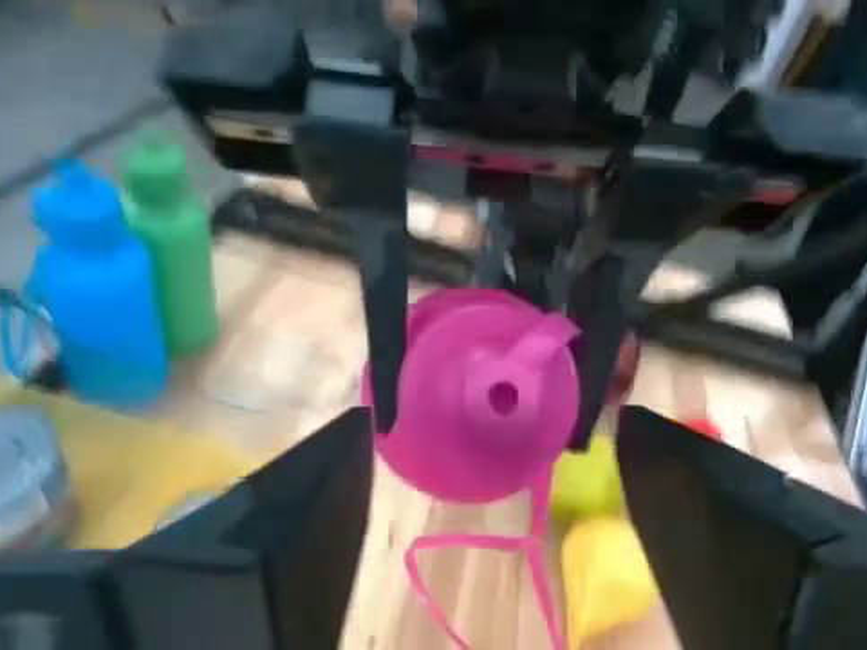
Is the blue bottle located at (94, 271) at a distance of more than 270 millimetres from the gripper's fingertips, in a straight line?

Yes.

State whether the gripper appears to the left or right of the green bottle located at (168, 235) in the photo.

Right.

